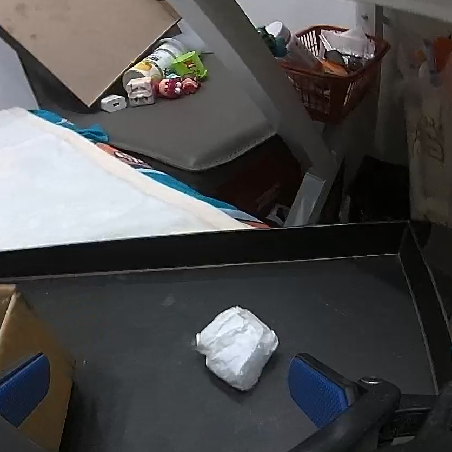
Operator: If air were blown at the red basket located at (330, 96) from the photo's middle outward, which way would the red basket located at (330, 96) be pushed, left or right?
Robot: right
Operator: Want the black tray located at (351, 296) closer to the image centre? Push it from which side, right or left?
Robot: right
